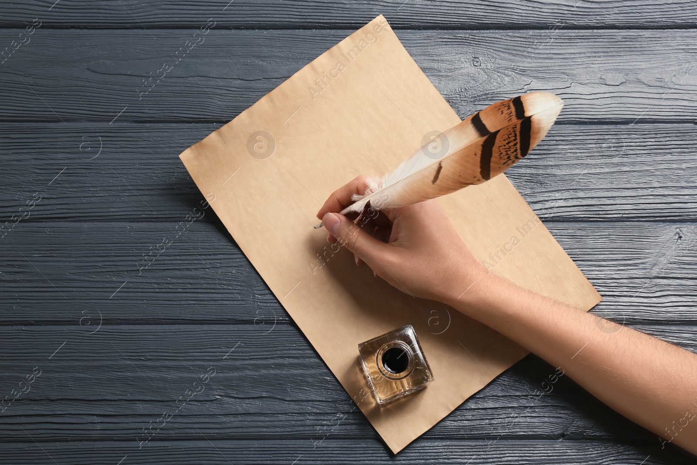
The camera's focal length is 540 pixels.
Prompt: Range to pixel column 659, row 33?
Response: 24.3 inches

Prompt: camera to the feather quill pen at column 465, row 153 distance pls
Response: 16.8 inches

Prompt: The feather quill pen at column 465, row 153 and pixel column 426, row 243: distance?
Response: 5.1 inches

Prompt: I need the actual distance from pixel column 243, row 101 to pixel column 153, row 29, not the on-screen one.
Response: 5.2 inches

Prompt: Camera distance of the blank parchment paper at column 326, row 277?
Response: 22.0 inches

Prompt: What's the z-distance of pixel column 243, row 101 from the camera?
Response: 23.3 inches

